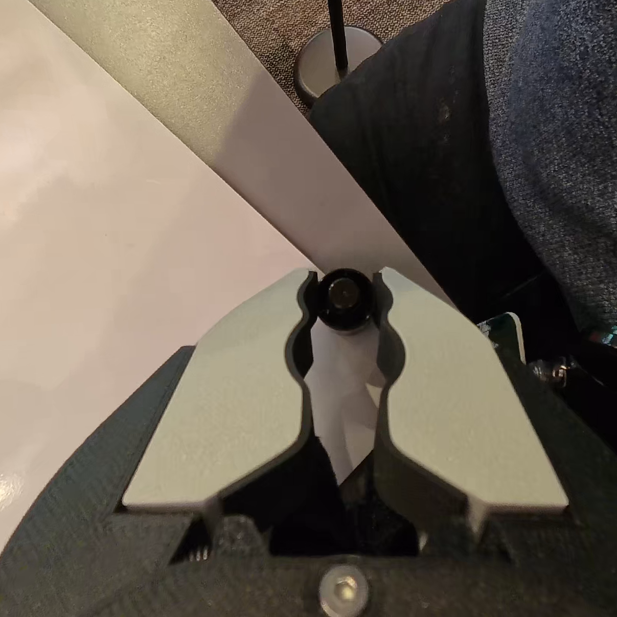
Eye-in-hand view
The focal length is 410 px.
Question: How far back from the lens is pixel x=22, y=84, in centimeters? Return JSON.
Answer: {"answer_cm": 18.4}

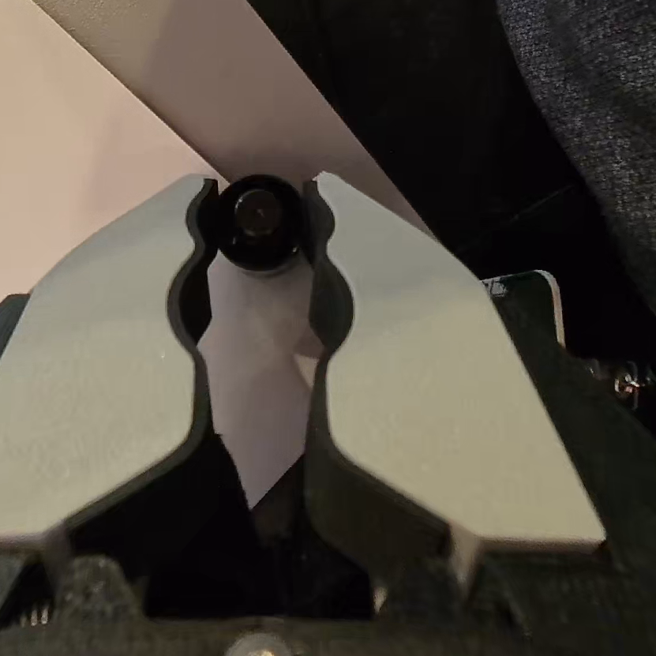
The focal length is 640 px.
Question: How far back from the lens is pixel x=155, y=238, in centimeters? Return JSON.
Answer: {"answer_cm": 10.1}

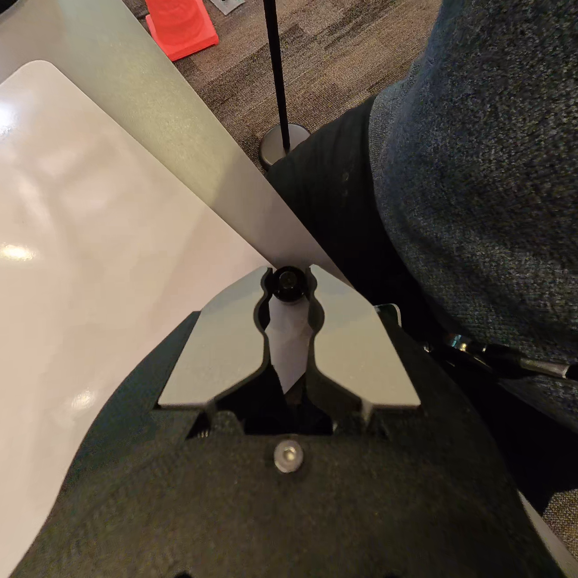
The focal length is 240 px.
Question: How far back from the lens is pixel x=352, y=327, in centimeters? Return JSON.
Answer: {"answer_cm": 8.6}

